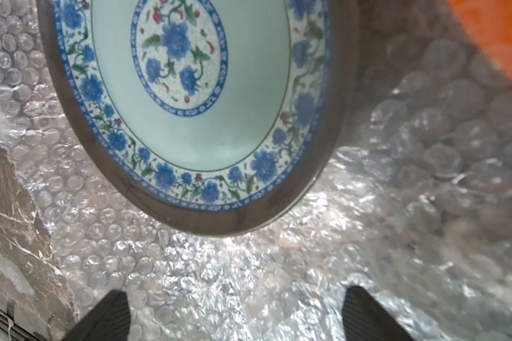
the bubble wrap sheet near (x=468, y=206) vertical displacement from end effector boresight, wrist camera = up by 1.2 in
lateral correction for the bubble wrap sheet near (x=468, y=206) = right
forward distance from the gripper tips along the gripper's pointing direction to the bubble wrap sheet near (x=468, y=206) = 0.4 in
